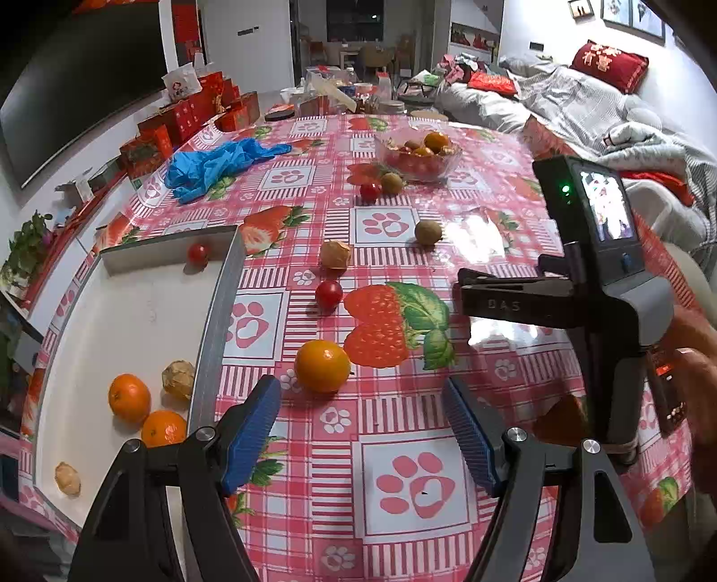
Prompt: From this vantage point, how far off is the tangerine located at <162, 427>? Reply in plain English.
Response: The tangerine located at <162, 427> appears at a camera distance of 13 cm.

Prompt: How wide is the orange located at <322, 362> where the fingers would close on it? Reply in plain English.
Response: The span of the orange located at <322, 362> from edge to edge is 3 cm.

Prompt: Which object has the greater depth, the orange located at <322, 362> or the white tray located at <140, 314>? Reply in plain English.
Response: In terms of distance to the camera, between the orange located at <322, 362> and the white tray located at <140, 314> the larger belongs to the white tray.

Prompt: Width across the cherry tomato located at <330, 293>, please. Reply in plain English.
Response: From the image, the width of the cherry tomato located at <330, 293> is estimated at 2 cm.

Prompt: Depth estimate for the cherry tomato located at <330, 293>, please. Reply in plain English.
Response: The cherry tomato located at <330, 293> has a depth from the camera of 21 cm.

